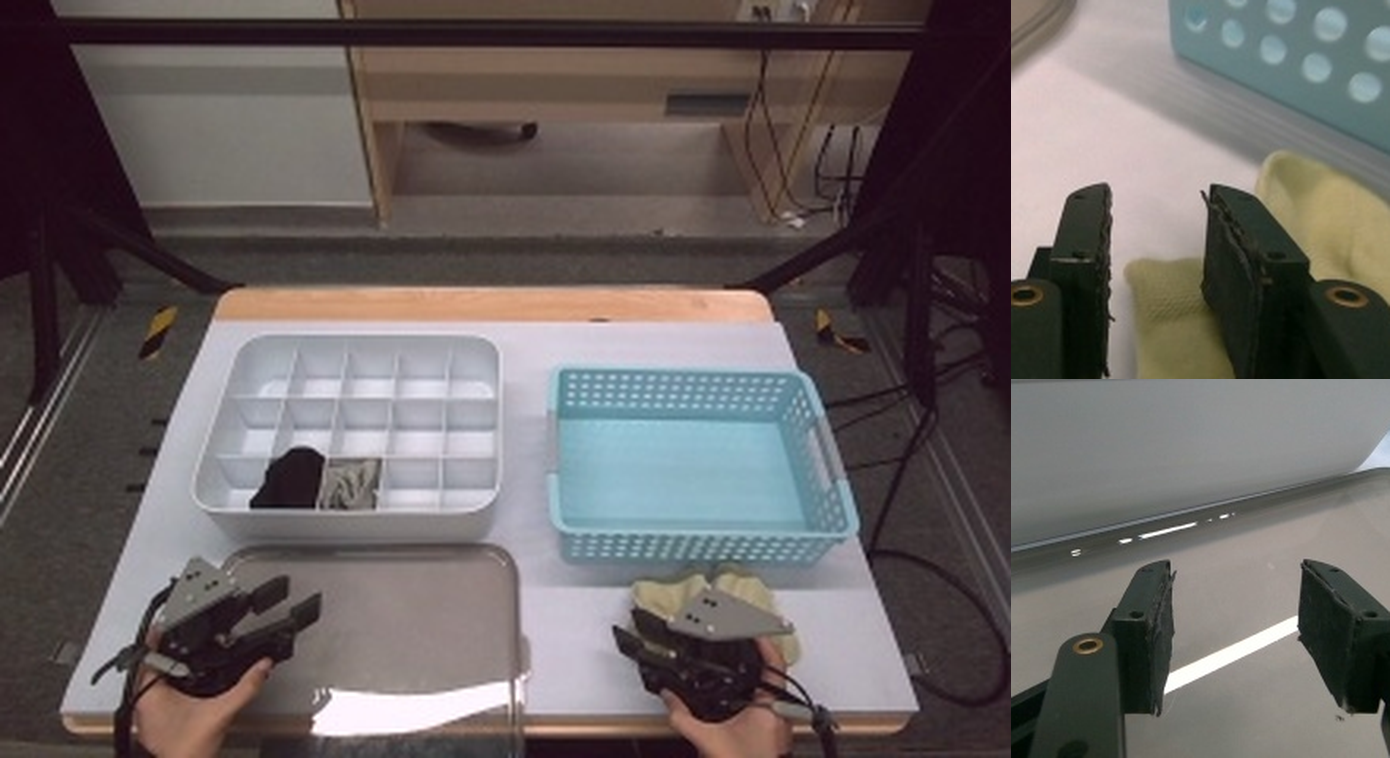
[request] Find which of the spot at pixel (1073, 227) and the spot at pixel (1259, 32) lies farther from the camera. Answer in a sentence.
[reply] The spot at pixel (1259, 32) is further away.
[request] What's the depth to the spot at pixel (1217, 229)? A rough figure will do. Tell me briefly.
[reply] Depth: 94 mm.
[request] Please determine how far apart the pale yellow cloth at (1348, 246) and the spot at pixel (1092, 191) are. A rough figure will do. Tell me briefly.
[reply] ~58 mm
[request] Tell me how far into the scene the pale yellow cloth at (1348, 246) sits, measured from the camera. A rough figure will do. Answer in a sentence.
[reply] It's about 109 mm away.
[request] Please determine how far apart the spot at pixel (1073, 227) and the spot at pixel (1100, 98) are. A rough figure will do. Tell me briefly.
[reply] Somewhere around 98 mm.
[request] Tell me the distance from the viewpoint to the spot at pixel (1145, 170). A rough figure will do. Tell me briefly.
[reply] About 150 mm.
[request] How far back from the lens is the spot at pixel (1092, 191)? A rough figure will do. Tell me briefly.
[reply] 94 mm or so.
